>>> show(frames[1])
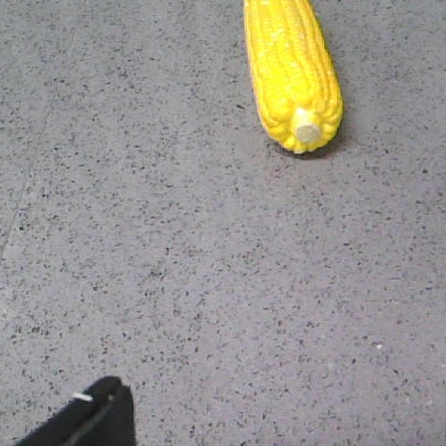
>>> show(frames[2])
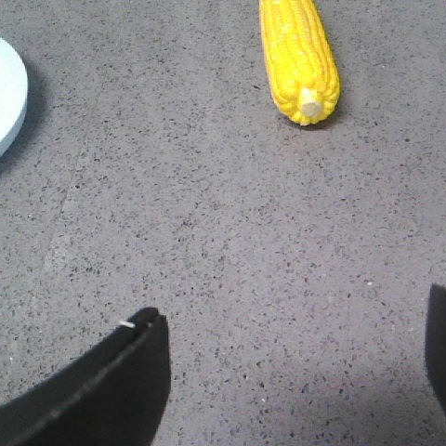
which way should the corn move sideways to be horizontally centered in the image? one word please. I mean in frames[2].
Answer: Left
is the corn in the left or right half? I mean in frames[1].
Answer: Right
